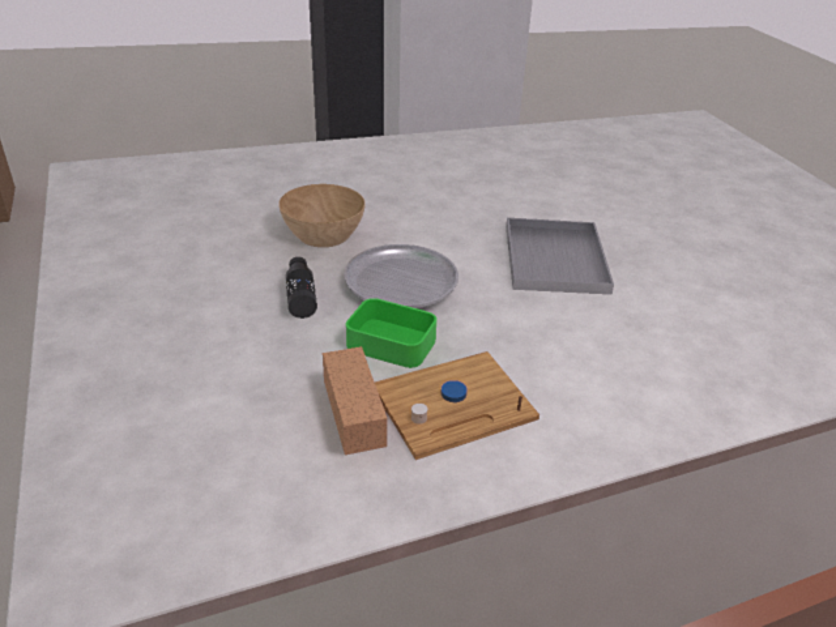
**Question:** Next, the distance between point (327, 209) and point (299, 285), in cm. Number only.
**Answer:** 29.9

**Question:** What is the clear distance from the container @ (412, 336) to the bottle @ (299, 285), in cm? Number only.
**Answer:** 7.2

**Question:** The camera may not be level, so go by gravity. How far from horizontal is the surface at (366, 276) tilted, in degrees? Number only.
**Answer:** 1

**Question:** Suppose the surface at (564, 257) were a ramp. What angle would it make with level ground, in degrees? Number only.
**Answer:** 0

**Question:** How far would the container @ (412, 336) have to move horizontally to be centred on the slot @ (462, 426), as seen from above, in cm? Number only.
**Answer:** 21.6

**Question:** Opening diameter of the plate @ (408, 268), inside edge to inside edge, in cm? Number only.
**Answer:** 18.5

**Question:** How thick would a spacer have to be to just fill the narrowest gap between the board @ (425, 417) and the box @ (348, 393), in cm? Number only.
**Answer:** 0.7

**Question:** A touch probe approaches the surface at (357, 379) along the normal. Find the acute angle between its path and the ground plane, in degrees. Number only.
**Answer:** 90

